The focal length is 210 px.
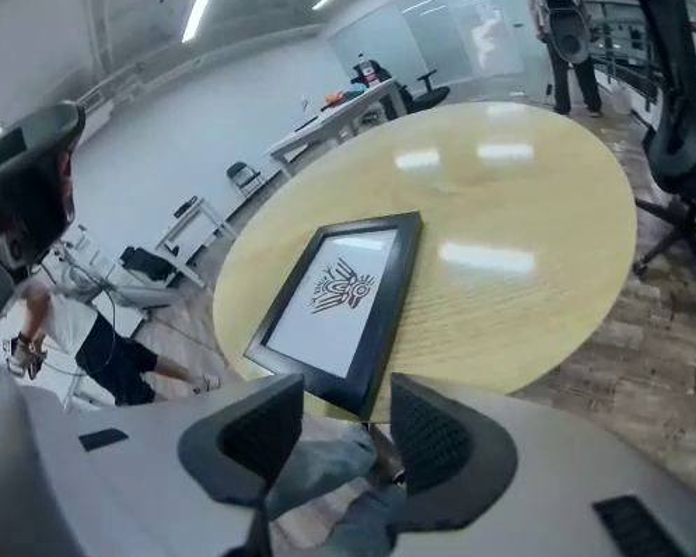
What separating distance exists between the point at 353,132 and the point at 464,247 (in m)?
1.839

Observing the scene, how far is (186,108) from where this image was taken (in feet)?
8.527

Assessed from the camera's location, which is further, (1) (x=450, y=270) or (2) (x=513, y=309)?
(1) (x=450, y=270)

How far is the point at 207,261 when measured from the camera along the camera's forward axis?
2.889 m

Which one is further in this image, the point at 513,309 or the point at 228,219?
the point at 228,219

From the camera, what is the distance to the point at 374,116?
353.6 centimetres

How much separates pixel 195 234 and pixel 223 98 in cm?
279.6

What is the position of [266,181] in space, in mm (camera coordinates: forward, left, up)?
(4166, 1771, 2123)

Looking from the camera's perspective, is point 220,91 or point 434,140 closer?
point 434,140

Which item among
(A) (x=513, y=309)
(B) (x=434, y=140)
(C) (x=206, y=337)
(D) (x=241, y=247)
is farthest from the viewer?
(C) (x=206, y=337)

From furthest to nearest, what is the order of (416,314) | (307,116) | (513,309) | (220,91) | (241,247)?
1. (307,116)
2. (220,91)
3. (241,247)
4. (416,314)
5. (513,309)

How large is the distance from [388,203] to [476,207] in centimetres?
9.6

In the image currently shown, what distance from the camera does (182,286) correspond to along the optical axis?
268.2cm

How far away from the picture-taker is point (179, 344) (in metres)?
1.770

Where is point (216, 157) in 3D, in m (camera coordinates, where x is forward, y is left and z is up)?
(3.305, 2.535, 2.326)

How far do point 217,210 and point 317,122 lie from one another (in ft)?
12.299

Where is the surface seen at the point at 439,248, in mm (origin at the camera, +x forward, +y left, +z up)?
(154, -70, 23)

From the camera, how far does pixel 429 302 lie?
0.434ft

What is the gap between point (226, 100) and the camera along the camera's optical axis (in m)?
3.029

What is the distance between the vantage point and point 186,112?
103.57 inches

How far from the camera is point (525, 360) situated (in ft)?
0.281

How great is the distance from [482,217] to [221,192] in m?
4.598

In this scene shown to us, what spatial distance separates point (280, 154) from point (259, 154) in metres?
3.683
